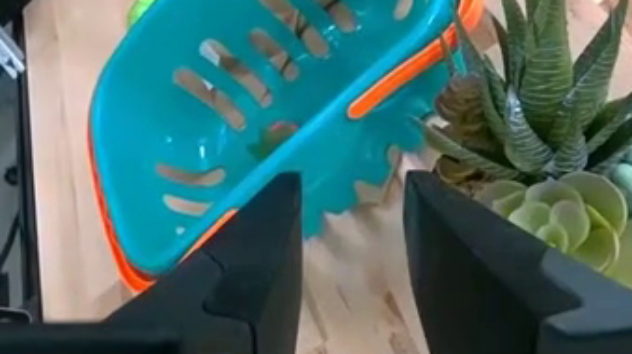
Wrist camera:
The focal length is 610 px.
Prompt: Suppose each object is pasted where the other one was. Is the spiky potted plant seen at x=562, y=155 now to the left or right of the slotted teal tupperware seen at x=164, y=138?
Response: left

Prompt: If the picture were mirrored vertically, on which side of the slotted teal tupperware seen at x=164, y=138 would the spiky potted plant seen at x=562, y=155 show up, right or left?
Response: right

